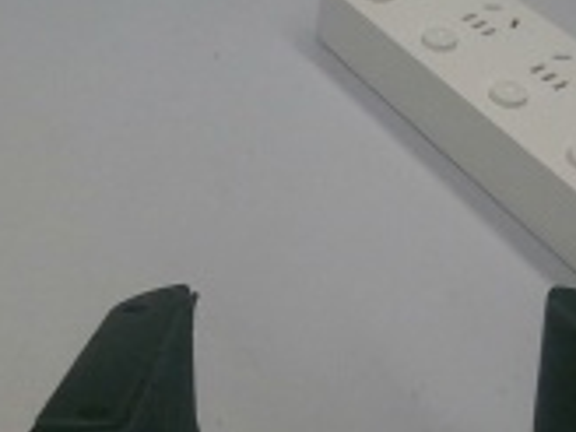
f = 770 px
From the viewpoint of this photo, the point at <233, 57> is 14.5 inches away.
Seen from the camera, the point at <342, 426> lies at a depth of 9.2 inches.
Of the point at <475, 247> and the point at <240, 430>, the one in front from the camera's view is the point at <240, 430>.
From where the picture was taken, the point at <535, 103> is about 11.8 inches away.
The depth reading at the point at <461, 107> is 12.0 inches.
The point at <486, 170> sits 11.9 inches from the camera.
